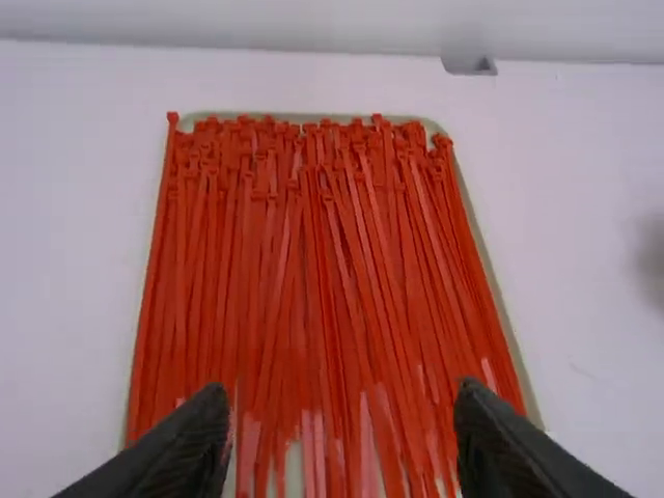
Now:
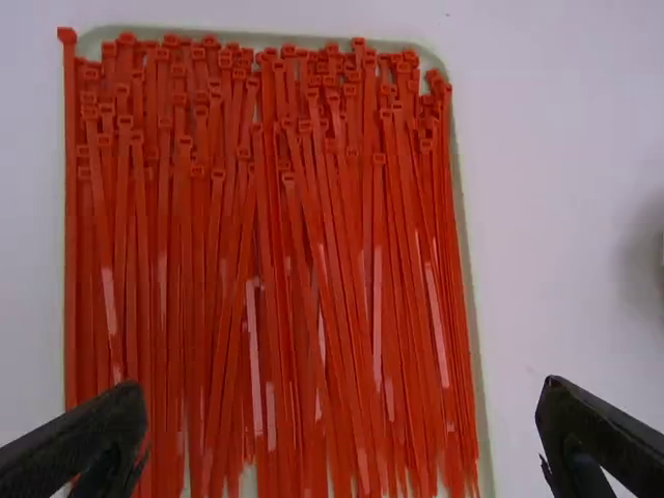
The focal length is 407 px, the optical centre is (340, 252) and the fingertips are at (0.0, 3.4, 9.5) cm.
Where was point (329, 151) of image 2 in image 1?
[359, 180]
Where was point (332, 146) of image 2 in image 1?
[361, 177]
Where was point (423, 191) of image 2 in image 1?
[440, 210]
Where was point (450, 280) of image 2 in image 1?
[475, 279]
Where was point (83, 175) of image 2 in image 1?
[172, 196]
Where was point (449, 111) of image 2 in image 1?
[453, 158]
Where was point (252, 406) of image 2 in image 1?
[300, 390]
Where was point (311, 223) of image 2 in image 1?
[349, 232]
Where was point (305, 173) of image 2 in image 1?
[342, 197]
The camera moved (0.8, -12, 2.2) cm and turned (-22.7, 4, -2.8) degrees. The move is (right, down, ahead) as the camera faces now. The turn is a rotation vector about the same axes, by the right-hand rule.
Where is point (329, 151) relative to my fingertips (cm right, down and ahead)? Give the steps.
Same point in image 1: (359, 180)
Lens distortion: small
Corrected for the turn = (359, 180) rotated by (22.7, -4, 2.8) degrees = (340, -9)
Shift in y = -9 - 151 = -160 px
Pixels from centre = -9 - 252 = -261 px
Depth = (focal length * move down - pixels from centre * move ahead) / shift = (407 * (-12) - (-261) * 2.2) / (-160) = (-4884 - (-574.2)) / (-160) = -4309.8 / (-160) = 26.9 cm
Right of the camera = (x - centre x) * depth / focal length = (329 - 340) * 26.9 / 407 = -0.7 cm
Down from the camera = (y - centre y) * depth / focal length = (151 - 252) * 26.9 / 407 = -6.7 cm
Offset = (right, down, depth) - fingertips = (-0.7, -6.7, 26.9) - (0.0, 3.4, 9.5) = (-0.7, -10.1, 17.4) cm
Between the fingers? no
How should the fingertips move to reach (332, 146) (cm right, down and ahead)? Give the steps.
Same point in image 1: (361, 177)
Lens distortion: small
Corrected for the turn = (361, 177) rotated by (22.7, -4, 2.8) degrees = (342, -13)
Shift in y = -13 - 146 = -159 px
Pixels from centre = -13 - 252 = -265 px
Depth = (focal length * move down - pixels from centre * move ahead) / shift = (407 * (-12) - (-265) * 2.2) / (-159) = (-4884 - (-583)) / (-159) = -4301 / (-159) = 27.1 cm
Right of the camera = (x - centre x) * depth / focal length = (332 - 340) * 27.1 / 407 = -0.5 cm
Down from the camera = (y - centre y) * depth / focal length = (146 - 252) * 27.1 / 407 = -7.1 cm
Offset = (right, down, depth) - fingertips = (-0.5, -7.1, 27.1) - (0.0, 3.4, 9.5) = (-0.5, -10.5, 17.6) cm
Between the fingers? no
